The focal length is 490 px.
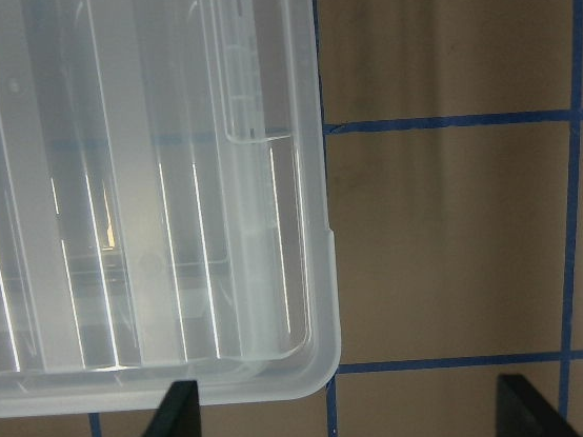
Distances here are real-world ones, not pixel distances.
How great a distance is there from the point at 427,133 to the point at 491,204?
0.093 metres

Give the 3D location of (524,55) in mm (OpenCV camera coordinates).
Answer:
(209, -147, 430)

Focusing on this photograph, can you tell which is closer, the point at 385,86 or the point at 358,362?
the point at 385,86

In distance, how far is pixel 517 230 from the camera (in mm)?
462

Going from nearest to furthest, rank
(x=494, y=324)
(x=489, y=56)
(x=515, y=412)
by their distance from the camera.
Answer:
(x=515, y=412), (x=489, y=56), (x=494, y=324)

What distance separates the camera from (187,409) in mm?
136

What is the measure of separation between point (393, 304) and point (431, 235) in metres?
0.079

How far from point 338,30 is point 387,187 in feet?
0.489

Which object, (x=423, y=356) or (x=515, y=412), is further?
(x=423, y=356)

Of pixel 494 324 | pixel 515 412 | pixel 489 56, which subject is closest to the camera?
pixel 515 412

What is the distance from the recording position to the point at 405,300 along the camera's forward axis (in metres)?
0.480

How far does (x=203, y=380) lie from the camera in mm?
347

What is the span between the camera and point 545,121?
0.441 meters

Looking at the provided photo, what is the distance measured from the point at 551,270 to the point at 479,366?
121 mm

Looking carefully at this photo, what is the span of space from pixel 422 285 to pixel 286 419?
0.649 ft

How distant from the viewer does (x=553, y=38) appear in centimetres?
42.6

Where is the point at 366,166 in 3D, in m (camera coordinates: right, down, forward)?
(0.070, -0.048, 0.453)

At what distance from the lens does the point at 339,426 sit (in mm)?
509

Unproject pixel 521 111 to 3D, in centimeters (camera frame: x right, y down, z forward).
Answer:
(21.1, -9.8, 44.0)

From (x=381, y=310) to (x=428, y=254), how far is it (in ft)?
0.237

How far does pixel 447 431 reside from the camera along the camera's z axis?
50.8 centimetres

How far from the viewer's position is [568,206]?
0.457 metres

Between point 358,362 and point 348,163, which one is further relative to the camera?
point 358,362
